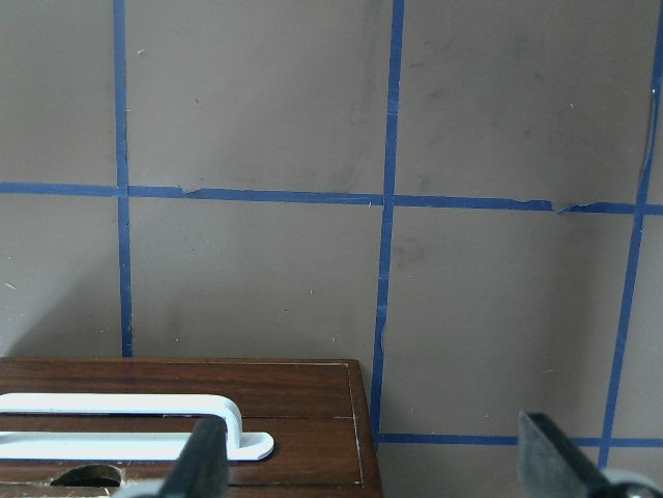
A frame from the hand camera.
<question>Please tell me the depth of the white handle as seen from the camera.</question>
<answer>302 mm</answer>
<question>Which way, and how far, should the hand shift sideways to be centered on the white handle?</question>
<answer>left 214 mm</answer>
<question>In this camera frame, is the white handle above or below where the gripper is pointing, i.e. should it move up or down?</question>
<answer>down</answer>
